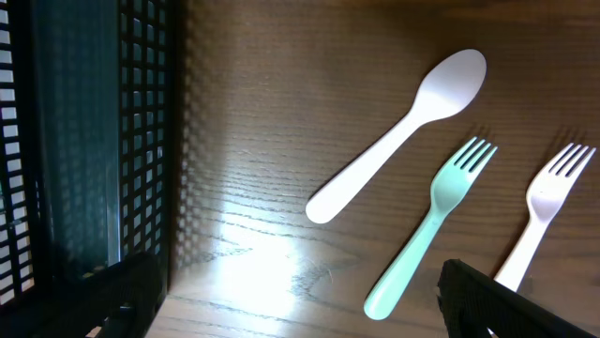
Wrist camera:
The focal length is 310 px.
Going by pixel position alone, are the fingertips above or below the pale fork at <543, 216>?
Below
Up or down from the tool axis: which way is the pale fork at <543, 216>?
Down
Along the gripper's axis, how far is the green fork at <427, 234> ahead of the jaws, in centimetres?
Approx. 11.4 centimetres
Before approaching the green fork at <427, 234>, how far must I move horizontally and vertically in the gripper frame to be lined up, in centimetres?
9.6 centimetres right, then 6.8 centimetres down
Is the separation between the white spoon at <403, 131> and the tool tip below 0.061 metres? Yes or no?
No
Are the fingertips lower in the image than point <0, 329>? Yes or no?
No
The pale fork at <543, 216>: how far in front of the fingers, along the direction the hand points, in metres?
Approx. 0.112 metres
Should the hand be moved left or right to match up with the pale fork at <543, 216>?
Right
